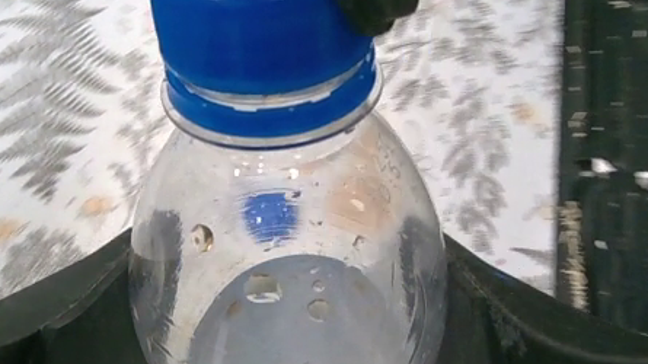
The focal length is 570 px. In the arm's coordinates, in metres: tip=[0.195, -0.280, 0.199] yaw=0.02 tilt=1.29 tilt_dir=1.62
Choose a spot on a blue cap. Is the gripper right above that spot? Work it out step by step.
Blue cap: pixel (255, 0)
Where the gripper would land: (291, 227)
Offset right in the image ≈ 0.004 m
Offset up in the image ≈ -0.001 m
Image right, in the arm's axes = (cos(yaw), sin(yaw)) = (cos(0.02), sin(0.02)) = (1.000, 0.020)
Image up, in the arm's axes = (-sin(yaw), cos(yaw)) = (-0.020, 1.000)
Move = offset right * image right + offset up * image up = 0.004 * (1.000, 0.020) + (-0.001) * (-0.020, 1.000) = (0.004, -0.001) m
New position = tip + move = (0.195, -0.280) + (0.004, -0.001) = (0.199, -0.281) m
Distance to move = sqrt(0.004^2 + (-0.001)^2) = 0.004 m
Lined up (within 0.02 m)? 0.004 < 0.02, so yes
